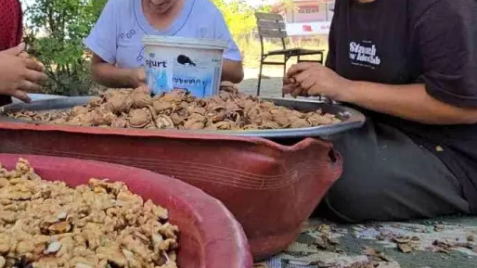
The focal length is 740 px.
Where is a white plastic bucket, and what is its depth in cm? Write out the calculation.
Location: (184, 65)
Opposite edges: (144, 60), (220, 68)
Span in the image = sqrt((220 - 144)^2 + (68 - 60)^2) = 76 px
Real span: about 15.6 cm
Depth = focal length * real span / span in the image = 740 * 15.6 / 76 = 151.9 cm
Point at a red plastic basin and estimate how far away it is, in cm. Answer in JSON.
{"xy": [203, 165], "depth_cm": 114.8}
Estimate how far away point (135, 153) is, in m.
1.191
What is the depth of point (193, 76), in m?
1.512
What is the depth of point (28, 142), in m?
1.285
